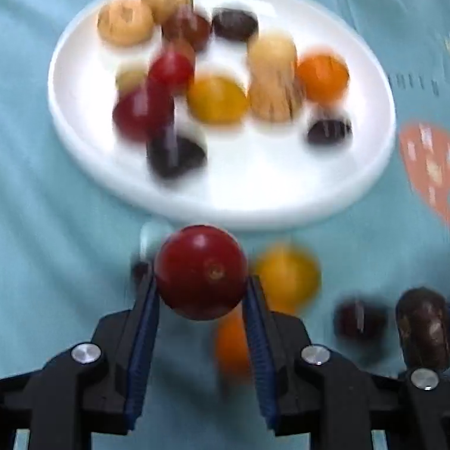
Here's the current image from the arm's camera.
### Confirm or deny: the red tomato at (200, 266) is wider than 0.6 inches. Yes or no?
Yes

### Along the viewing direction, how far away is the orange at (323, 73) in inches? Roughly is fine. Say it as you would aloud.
Ten inches

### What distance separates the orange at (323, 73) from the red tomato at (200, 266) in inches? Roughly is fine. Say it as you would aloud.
Eight inches

